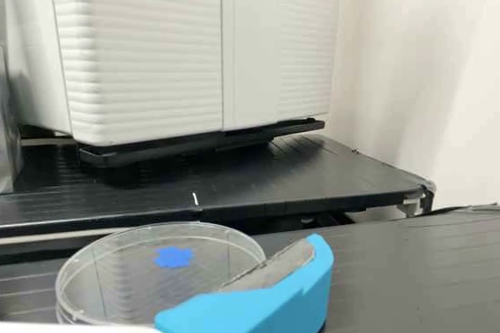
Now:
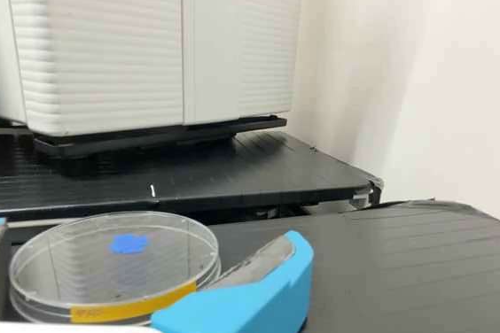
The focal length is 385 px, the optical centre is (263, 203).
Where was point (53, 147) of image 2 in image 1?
[97, 157]
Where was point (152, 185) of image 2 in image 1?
[194, 193]
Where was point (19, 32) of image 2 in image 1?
[63, 43]
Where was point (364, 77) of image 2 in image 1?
[409, 75]
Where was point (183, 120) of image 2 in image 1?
[222, 126]
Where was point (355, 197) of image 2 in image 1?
[405, 202]
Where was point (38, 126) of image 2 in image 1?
[83, 136]
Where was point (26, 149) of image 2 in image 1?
[69, 159]
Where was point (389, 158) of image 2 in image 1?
[438, 160]
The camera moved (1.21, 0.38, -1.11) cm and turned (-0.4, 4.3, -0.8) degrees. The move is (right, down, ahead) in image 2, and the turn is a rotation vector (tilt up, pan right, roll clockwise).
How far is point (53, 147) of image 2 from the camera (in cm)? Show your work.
Match in image 1: (97, 157)
Lens distortion: small
Without the rotation = (97, 157) rotated by (0.4, -4.3, 0.8) degrees = (62, 150)
Parallax in x = 62 - 53 = 9 px, too small to triangulate
Depth ~ 31.3 cm
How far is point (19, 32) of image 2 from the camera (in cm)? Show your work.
Match in image 1: (63, 43)
Lens distortion: small
Without the rotation = (63, 43) rotated by (0.4, -4.3, 0.8) degrees = (26, 30)
Parallax in x = 26 - 19 = 7 px, too small to triangulate
Depth ~ 28.9 cm
